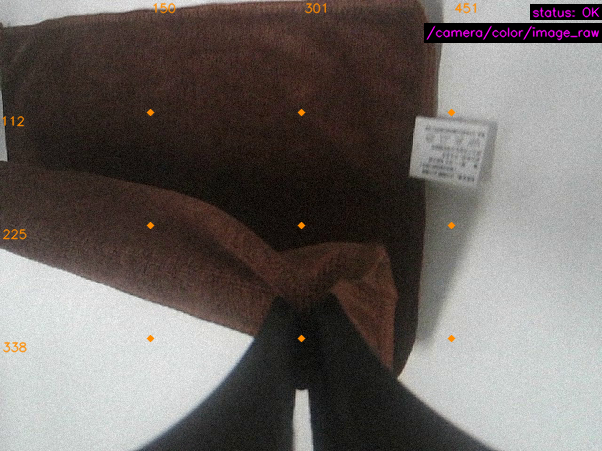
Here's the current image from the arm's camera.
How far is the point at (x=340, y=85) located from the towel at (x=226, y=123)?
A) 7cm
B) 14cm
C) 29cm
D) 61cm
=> A)
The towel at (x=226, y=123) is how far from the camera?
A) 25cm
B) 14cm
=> A)
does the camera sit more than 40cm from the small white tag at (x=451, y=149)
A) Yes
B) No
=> B)
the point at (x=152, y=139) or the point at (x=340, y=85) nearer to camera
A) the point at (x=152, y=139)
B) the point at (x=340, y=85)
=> B)
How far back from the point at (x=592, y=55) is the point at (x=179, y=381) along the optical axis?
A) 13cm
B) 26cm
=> A)
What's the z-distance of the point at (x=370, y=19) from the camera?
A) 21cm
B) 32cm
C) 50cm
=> A)
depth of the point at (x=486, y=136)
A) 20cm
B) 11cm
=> A)
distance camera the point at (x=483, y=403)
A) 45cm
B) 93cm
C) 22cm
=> C)
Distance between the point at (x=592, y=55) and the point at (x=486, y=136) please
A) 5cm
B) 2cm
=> A)
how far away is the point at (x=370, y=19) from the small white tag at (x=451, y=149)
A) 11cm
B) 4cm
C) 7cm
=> C)
